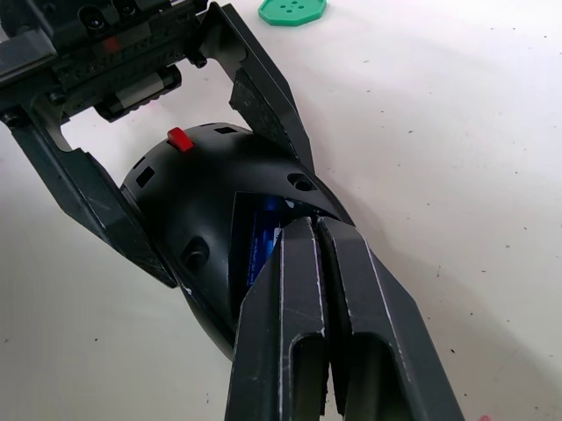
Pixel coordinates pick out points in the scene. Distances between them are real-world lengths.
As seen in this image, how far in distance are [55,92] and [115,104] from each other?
0.105ft

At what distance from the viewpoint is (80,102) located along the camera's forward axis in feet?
0.421

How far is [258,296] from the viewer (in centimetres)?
6.3

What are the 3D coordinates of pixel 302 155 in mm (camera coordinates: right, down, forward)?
(10, -20, 133)

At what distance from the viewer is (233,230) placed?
0.364ft

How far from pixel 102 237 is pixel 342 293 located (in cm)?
7.9

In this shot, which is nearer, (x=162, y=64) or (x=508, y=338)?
(x=508, y=338)

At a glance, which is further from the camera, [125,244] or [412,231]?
[412,231]

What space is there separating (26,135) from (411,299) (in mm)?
120

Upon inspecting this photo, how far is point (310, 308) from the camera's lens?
60mm

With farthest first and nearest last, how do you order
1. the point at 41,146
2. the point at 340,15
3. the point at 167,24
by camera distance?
the point at 340,15 → the point at 167,24 → the point at 41,146

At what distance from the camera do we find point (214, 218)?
11.4 cm

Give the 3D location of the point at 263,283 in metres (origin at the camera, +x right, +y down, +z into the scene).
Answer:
(-0.003, 0.015, 0.065)

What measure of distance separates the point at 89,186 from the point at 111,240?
0.060 feet

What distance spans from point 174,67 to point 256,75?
0.151ft

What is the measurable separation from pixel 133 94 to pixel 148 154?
0.028 meters

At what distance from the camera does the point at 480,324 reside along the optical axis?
0.113 m

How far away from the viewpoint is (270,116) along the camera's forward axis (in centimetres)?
13.4

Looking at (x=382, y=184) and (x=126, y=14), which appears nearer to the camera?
(x=126, y=14)

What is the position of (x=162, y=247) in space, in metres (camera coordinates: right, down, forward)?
(-0.040, 0.014, 0.118)

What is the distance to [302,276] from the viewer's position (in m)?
0.066

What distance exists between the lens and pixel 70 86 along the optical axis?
11.6cm

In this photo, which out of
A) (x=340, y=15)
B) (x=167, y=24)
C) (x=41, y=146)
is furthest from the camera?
(x=340, y=15)
